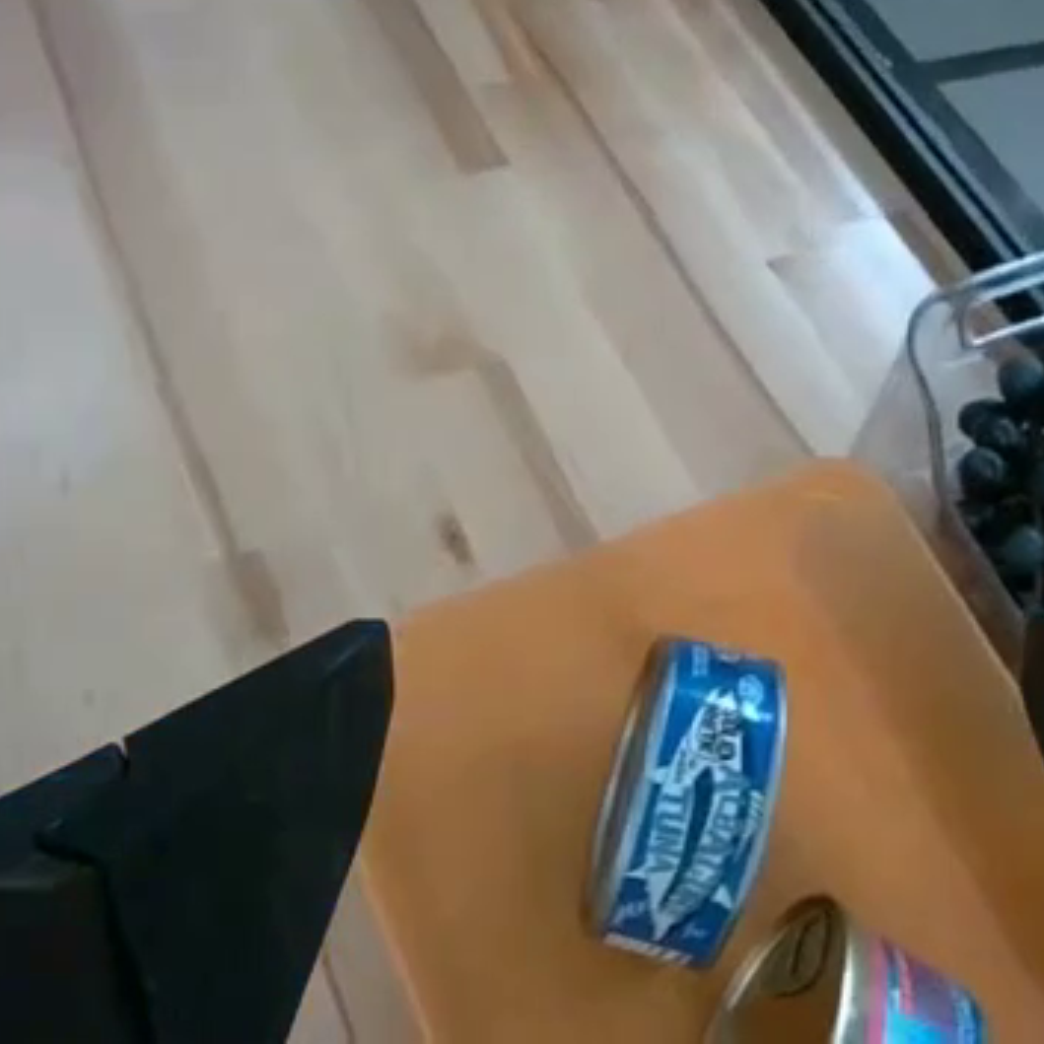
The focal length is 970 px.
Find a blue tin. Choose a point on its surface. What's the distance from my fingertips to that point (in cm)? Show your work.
Where the fingertips would meet: pixel (733, 666), depth: about 10.9 cm
Blue tin: pixel (681, 838), depth: about 22.5 cm
Forward = object depth - fingertip depth = 22.5 - 10.9 = 11.6 cm
Right of the fingertips: about -0.1 cm
Down from the fingertips: about 6.0 cm
Straight-line distance = sqrt(forward^2 + right^2 + down^2) = sqrt(11.6^2 + (-0.1)^2 + 6.0^2) = 13.1 cm
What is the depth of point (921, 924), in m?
0.305
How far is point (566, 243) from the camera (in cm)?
41.4
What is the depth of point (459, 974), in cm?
27.2
